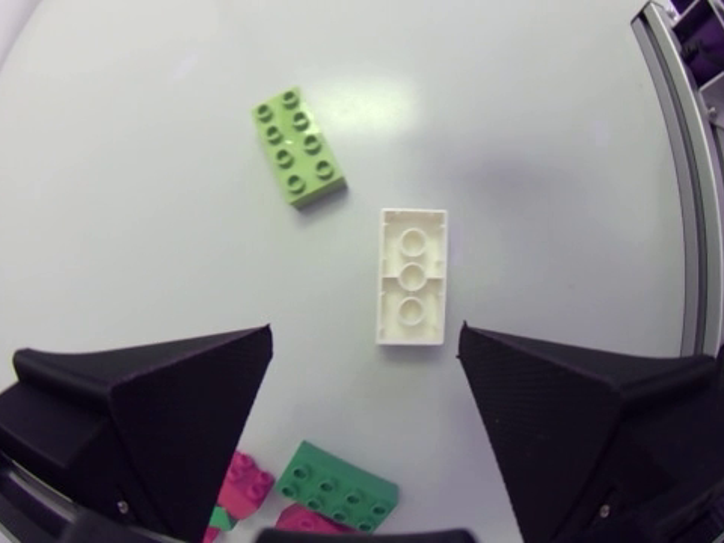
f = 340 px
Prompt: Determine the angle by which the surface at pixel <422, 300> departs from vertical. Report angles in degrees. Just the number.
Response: 83

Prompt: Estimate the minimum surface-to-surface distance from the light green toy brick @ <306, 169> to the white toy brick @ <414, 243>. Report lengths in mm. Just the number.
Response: 25

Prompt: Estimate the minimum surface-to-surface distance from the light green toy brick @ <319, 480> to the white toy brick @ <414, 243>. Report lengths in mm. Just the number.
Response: 71

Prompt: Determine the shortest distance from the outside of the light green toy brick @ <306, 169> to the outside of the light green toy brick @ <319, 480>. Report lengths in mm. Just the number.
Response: 126

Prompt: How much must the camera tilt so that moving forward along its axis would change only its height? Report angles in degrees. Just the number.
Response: 4

